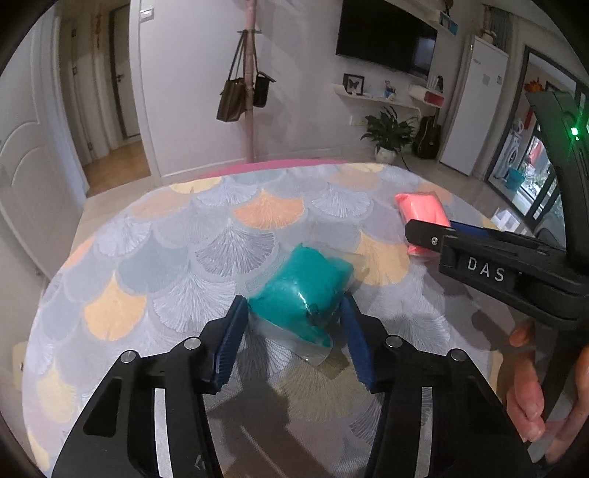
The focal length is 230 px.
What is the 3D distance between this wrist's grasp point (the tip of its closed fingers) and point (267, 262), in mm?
37

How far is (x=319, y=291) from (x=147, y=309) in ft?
0.362

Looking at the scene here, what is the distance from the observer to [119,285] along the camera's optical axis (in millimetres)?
127

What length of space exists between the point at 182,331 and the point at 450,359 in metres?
0.136

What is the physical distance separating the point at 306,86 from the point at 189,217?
5.324 feet

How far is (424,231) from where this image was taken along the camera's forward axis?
0.471ft

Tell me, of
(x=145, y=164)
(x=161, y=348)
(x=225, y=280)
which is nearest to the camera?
(x=161, y=348)

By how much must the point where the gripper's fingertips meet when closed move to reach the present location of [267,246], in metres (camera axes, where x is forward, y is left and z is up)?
(0.032, 0.019, 0.033)

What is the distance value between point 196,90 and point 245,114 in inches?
15.33

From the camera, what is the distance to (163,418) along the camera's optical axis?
8.1 cm

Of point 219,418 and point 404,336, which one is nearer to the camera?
point 219,418

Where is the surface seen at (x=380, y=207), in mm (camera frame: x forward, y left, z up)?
(203, -81, 35)

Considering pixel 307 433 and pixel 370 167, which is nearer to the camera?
pixel 307 433

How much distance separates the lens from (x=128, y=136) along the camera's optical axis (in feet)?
7.156

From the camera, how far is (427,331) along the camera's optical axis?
0.129m

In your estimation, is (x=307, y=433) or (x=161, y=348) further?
(x=161, y=348)

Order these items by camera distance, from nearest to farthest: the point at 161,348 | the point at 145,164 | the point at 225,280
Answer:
the point at 161,348
the point at 225,280
the point at 145,164

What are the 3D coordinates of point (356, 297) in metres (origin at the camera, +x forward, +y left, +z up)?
(0.142, -0.041, -0.035)

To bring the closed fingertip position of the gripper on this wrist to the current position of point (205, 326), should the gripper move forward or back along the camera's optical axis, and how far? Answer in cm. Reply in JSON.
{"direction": "back", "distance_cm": 4.1}

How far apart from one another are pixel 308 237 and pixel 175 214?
0.374 ft

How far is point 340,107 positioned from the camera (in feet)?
5.079

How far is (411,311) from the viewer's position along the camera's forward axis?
0.138 meters

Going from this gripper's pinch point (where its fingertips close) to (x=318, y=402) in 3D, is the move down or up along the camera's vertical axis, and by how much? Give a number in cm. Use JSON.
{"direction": "down", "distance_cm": 4.9}

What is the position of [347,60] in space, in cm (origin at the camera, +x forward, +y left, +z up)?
(123.6, -39.5, 137.4)

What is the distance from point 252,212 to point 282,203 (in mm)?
28

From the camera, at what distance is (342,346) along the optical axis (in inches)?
4.73

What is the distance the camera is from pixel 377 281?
0.495 ft
